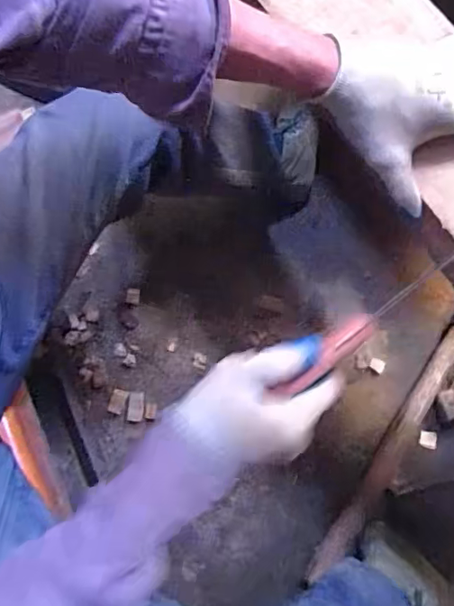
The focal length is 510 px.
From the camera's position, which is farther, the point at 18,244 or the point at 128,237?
the point at 128,237

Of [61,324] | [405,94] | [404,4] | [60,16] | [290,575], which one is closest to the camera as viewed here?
[60,16]

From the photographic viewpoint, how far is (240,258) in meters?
0.932

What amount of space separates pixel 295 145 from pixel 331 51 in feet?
1.545

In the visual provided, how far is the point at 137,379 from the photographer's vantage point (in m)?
0.902

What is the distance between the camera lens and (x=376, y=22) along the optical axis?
0.437 m

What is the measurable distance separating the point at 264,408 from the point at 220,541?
572 millimetres

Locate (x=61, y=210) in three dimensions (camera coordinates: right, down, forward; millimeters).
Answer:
(-170, -99, 529)

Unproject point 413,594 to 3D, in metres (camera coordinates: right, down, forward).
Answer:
(0.259, 0.394, 0.759)

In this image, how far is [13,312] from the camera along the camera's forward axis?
0.527 meters

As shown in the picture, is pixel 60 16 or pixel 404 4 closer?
pixel 60 16

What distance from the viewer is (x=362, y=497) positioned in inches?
33.79

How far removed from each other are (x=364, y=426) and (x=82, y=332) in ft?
1.671

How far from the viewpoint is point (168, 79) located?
328mm

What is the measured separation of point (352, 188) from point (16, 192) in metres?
0.589

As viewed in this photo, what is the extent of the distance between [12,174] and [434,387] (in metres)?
0.702

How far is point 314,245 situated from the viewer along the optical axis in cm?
91.6

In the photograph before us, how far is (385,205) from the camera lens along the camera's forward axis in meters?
0.884

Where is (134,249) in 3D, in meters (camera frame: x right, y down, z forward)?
(-0.165, -0.103, 0.928)

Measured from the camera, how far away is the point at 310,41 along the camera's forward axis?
365mm

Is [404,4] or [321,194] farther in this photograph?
[321,194]

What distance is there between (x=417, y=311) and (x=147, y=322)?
48.1 cm

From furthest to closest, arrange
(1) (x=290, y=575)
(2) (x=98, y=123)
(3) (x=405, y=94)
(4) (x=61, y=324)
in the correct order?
(4) (x=61, y=324) → (1) (x=290, y=575) → (2) (x=98, y=123) → (3) (x=405, y=94)
